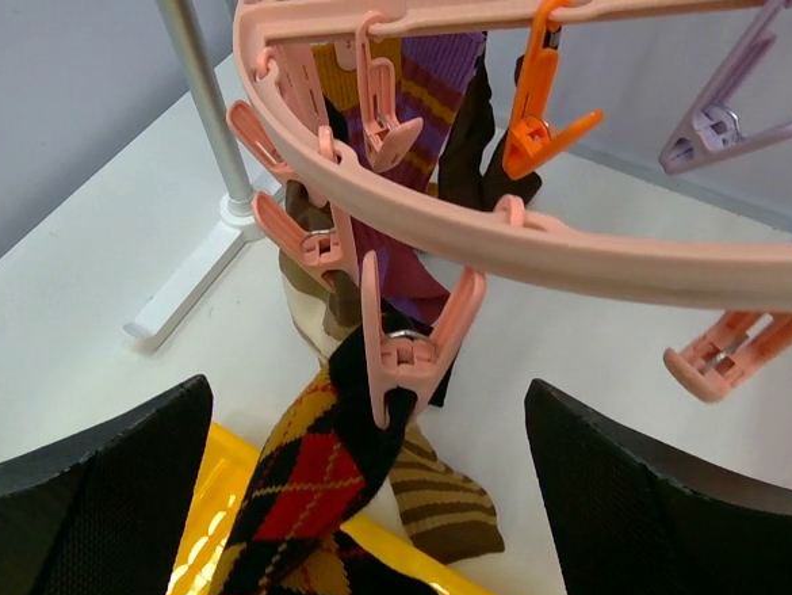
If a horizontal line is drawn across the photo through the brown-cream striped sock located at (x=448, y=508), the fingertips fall above it.
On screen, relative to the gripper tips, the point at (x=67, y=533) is lower.
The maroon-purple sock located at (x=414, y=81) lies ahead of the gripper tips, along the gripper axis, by 25.5 centimeters.
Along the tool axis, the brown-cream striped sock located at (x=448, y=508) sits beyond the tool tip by 6.8 centimeters.
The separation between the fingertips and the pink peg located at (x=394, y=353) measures 1.3 centimeters.
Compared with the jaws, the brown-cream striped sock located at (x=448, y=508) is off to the right.
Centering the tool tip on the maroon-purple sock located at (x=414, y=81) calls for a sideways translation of 2.7 centimeters to the right.
